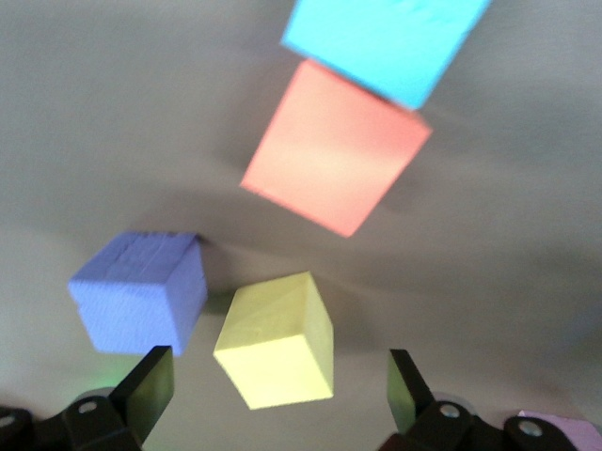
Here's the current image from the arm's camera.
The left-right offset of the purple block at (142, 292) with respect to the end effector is 0.08 meters left.
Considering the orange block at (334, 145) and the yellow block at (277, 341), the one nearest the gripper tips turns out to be the yellow block.
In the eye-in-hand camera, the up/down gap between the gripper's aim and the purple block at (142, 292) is 0.02 meters up.
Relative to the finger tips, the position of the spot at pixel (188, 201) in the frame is higher.
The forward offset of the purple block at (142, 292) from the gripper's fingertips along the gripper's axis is 0.05 meters.
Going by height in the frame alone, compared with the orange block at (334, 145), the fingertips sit lower.
